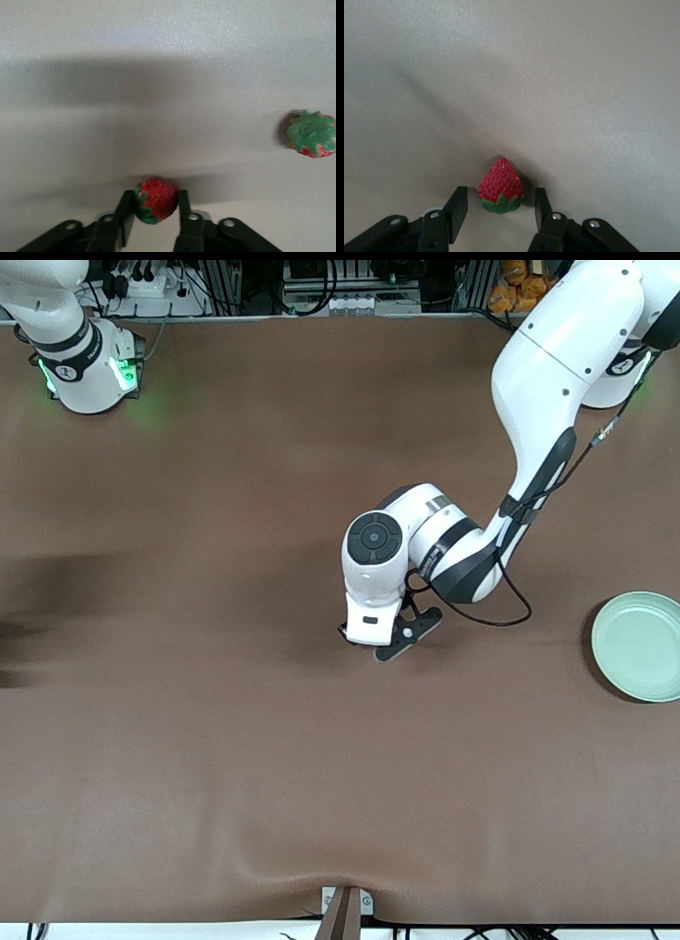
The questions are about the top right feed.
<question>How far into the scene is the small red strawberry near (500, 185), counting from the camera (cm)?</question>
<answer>About 13.0 cm.</answer>
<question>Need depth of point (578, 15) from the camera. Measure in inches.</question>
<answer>About 5.4 in.</answer>
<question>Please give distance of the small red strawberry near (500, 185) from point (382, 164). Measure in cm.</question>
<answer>About 9.6 cm.</answer>
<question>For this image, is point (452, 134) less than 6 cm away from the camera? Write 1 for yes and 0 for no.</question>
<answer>0</answer>
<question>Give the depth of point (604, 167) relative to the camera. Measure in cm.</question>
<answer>About 14.8 cm.</answer>
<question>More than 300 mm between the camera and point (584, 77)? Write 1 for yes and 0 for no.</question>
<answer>0</answer>
